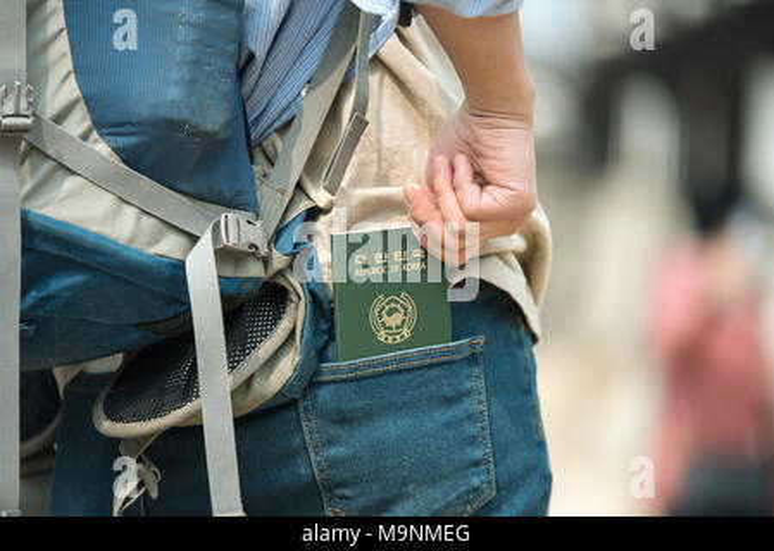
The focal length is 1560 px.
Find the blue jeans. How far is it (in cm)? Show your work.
Pixel: (357, 438)
Opposite edges: (54, 482), (536, 410)
Size in pixels = √((536 − 54)² + (482 − 410)²) = 487 px
Real size ≈ 38.7 cm
Depth = focal length × real size ÷ size in pixels = 1560 × 38.7 ÷ 487 = 124.0 cm
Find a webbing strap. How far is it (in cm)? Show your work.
Pixel: (214, 372)
Opposite edges: (204, 235), (224, 513)
Size in pixels = √((224 − 204)² + (513 − 235)²) = 279 px
Real size ≈ 20.4 cm
Depth = focal length × real size ÷ size in pixels = 1560 × 20.4 ÷ 279 = 114.1 cm
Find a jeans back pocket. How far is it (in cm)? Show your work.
Pixel: (402, 433)
Opposite edges: (307, 445), (488, 420)
Size in pixels = √((488 − 307)² + (445 − 420)²) = 183 px
Real size ≈ 14.4 cm
Depth = focal length × real size ÷ size in pixels = 1560 × 14.4 ÷ 183 = 122.8 cm
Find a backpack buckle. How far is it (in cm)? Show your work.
Pixel: (243, 235)
Opposite edges: (221, 221), (268, 250)
Size in pixels = √((268 − 221)² + (250 − 221)²) = 55 px
Real size ≈ 4.1 cm
Depth = focal length × real size ÷ size in pixels = 1560 × 4.1 ÷ 55 = 116.3 cm
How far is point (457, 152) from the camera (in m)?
1.229
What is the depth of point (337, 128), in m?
1.228
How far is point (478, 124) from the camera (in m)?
1.210
